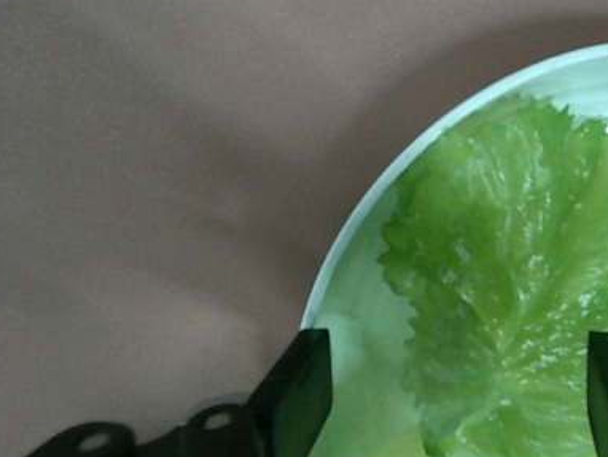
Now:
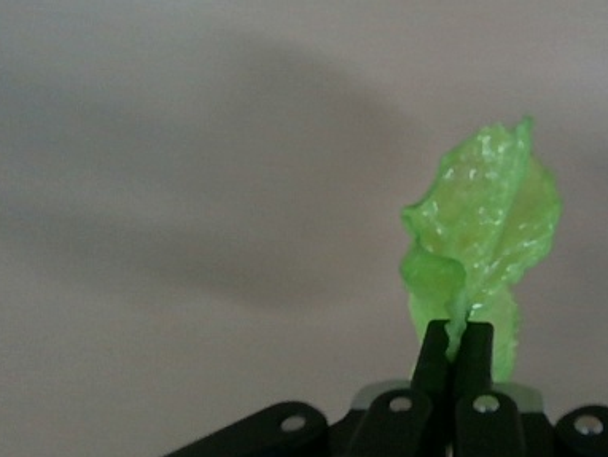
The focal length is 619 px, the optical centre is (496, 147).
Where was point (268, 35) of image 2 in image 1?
out of view
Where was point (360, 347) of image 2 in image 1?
out of view
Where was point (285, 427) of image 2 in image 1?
on the gripper
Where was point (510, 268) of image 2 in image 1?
moved
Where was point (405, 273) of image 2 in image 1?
moved
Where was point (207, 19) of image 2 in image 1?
out of view
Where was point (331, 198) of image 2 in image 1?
out of view
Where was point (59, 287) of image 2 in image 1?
out of view
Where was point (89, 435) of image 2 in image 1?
out of view
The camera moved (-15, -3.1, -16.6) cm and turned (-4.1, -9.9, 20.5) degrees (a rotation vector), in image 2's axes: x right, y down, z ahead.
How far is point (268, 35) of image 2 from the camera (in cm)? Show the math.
Match in image 1: out of view, so can't triangulate
Estimated depth ~ 28.9 cm
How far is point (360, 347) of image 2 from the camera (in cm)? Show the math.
Match in image 1: out of view, so can't triangulate
Estimated depth ~ 32.9 cm
